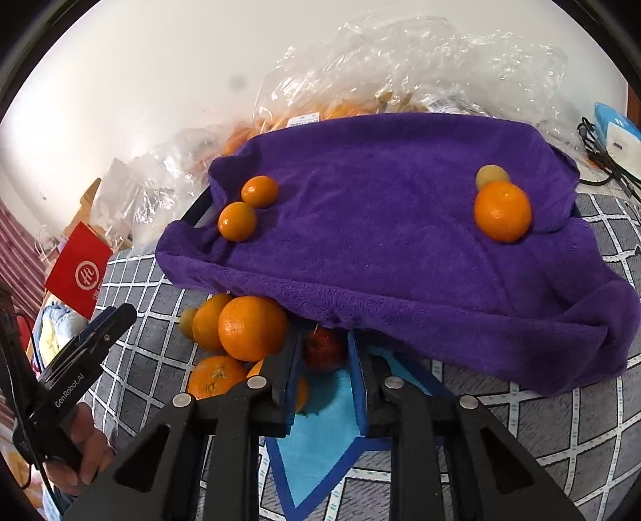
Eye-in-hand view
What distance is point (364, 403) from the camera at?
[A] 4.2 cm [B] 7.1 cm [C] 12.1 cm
B
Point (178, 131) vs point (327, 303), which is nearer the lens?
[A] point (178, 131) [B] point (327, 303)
B
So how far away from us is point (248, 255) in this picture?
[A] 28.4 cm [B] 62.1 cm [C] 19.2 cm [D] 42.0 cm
C
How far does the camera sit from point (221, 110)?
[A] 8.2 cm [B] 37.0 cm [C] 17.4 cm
B
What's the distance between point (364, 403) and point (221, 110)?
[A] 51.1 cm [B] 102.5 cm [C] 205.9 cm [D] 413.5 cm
A
